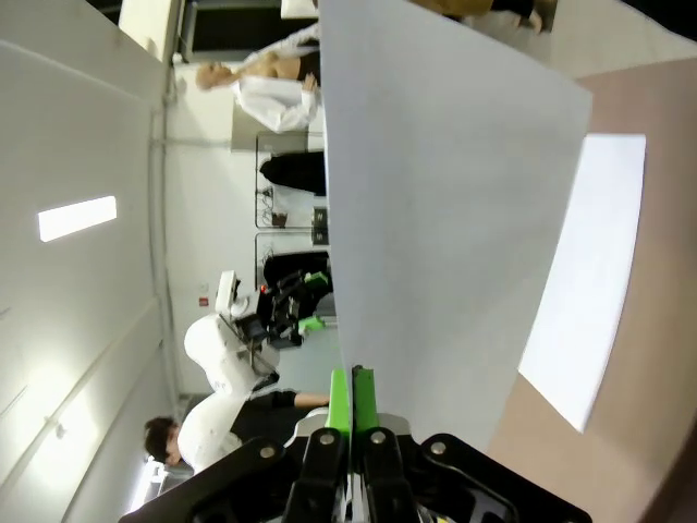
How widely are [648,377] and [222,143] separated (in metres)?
4.59

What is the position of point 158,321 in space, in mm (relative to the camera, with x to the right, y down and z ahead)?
(-2302, 569, 4265)

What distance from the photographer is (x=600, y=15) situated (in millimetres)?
1101

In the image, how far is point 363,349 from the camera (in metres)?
0.15

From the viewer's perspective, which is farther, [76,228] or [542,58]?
[76,228]

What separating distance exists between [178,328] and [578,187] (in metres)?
5.08

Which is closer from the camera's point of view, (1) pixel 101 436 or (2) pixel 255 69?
(2) pixel 255 69

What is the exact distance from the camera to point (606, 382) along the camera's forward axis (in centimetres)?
31.5

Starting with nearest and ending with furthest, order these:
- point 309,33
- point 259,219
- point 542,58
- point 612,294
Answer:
point 612,294, point 542,58, point 309,33, point 259,219

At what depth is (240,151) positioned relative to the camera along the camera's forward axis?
13.907 ft

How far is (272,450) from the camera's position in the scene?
0.306ft

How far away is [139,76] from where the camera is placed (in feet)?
10.46

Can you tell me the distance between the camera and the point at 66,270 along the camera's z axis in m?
2.26

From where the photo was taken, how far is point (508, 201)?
0.16 m

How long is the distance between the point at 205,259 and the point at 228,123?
1636 millimetres

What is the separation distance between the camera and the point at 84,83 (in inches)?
86.03

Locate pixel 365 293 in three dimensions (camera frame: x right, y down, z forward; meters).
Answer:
(0.005, 0.007, 0.144)

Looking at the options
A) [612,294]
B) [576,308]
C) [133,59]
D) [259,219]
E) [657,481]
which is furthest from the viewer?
[259,219]

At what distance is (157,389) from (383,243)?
4686mm

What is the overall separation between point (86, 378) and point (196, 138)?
291.6cm

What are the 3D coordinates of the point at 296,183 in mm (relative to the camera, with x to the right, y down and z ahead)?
(-599, -963, 4107)

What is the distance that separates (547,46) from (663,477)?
1893mm

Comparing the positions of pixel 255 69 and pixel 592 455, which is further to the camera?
pixel 255 69
